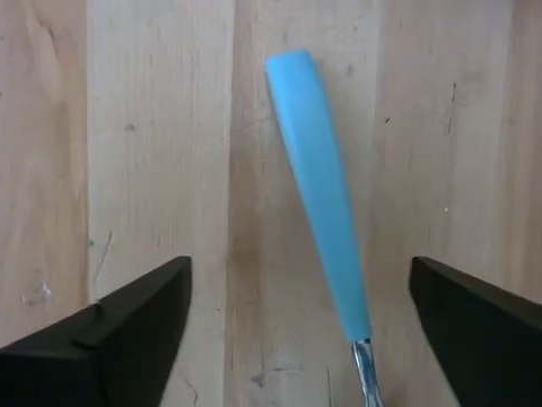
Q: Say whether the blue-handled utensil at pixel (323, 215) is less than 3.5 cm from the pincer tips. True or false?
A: true
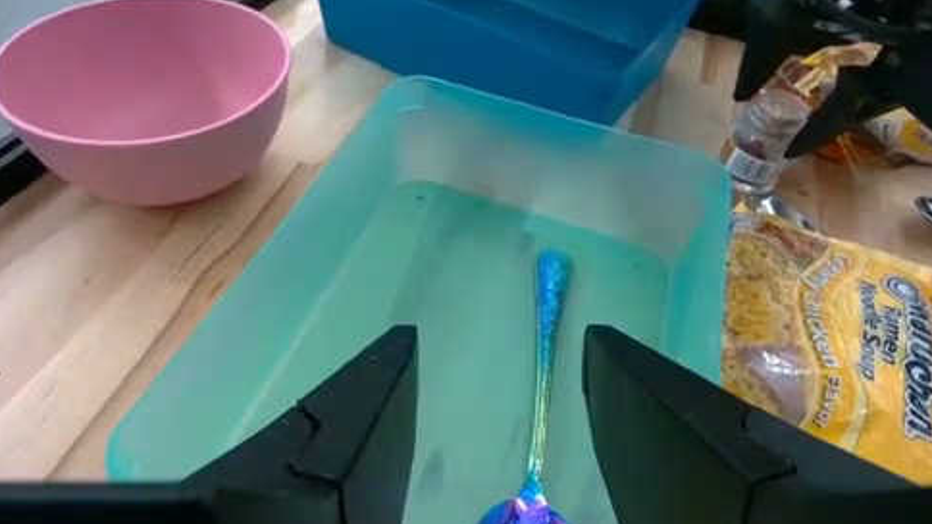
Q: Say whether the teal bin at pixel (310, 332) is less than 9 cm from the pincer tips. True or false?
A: false
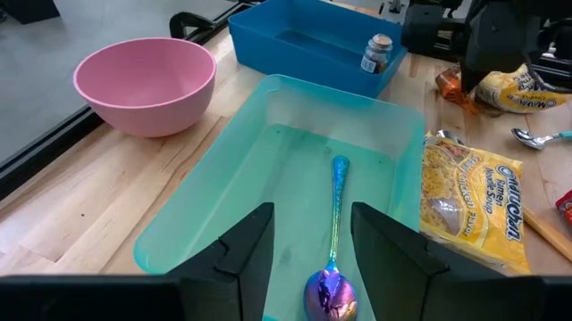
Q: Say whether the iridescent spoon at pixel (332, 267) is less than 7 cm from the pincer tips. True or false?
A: false
